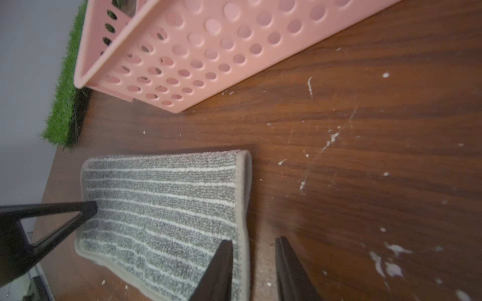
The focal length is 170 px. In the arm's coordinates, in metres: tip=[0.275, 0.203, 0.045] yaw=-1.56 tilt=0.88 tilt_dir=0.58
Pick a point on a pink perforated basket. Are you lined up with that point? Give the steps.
Pink perforated basket: at (208, 52)
Where the gripper would land, going straight down: (269, 236)
Offset right in the picture ≈ -0.024 m
Offset up in the picture ≈ 0.121 m
Picture right, in the arm's axes = (cos(yaw), sin(yaw)) = (cos(-1.56), sin(-1.56)) = (0.011, -1.000)
Picture up, in the arm's axes = (-sin(yaw), cos(yaw)) = (1.000, 0.011)
Move = offset right × picture right + offset up × picture up = -0.024 × (0.011, -1.000) + 0.121 × (1.000, 0.011) = (0.121, 0.025) m
New position = tip + move = (0.275, 0.203) + (0.121, 0.025) = (0.396, 0.228) m
Length of the move = √(0.121² + 0.025²) = 0.124 m
Lined up (within 0.02 m)? 0.124 ≥ 0.02, so no
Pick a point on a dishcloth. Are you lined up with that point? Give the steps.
Dishcloth: at (162, 203)
Where the gripper would land, going straight down: (269, 236)
Offset right in the picture ≈ -0.112 m
Offset up in the picture ≈ 0.018 m
Picture right, in the arm's axes = (cos(yaw), sin(yaw)) = (cos(-1.56), sin(-1.56)) = (0.011, -1.000)
Picture up, in the arm's axes = (-sin(yaw), cos(yaw)) = (1.000, 0.011)
Move = offset right × picture right + offset up × picture up = -0.112 × (0.011, -1.000) + 0.018 × (1.000, 0.011) = (0.017, 0.112) m
New position = tip + move = (0.275, 0.203) + (0.017, 0.112) = (0.292, 0.315) m
Length of the move = √(0.017² + 0.112²) = 0.113 m
Lined up (within 0.02 m)? 0.113 ≥ 0.02, so no
